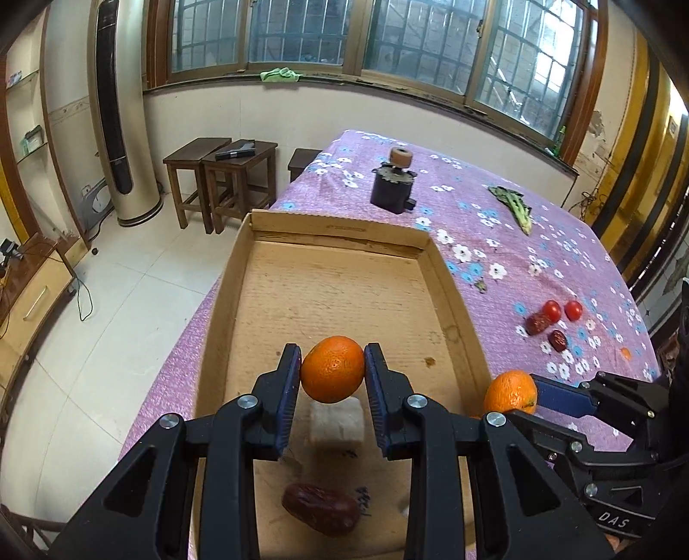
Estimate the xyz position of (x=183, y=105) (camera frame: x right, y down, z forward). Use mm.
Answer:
(-917, -1101, 1186)

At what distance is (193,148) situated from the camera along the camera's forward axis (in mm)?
1196

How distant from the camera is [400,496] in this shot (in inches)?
5.27

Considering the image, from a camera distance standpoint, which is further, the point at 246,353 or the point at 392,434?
the point at 246,353

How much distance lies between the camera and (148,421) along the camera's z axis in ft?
0.471

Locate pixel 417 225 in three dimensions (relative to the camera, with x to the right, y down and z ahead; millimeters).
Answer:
(120, -80, 350)

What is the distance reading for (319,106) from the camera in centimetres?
113.7

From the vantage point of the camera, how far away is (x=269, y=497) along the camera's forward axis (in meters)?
0.124

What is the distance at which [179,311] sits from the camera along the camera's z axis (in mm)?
1075

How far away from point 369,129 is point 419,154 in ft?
2.407

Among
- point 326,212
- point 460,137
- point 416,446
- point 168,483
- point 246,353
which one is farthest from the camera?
point 460,137

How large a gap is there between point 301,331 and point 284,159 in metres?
1.409

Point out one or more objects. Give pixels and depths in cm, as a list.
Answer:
- pale block [336, 424]: 13.8 cm
- brown lid [401, 158]: 33.5 cm
- cardboard tray [339, 223]: 27.2 cm
- green leafy vegetable [514, 206]: 46.0 cm
- red date [321, 508]: 10.7 cm
- floral purple cloth [495, 241]: 34.2 cm

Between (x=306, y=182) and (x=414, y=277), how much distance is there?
23.1 cm

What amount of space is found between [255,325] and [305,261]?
0.091m

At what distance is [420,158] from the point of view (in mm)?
584

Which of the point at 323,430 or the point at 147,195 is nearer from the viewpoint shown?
the point at 323,430

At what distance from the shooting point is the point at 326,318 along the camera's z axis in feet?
0.745
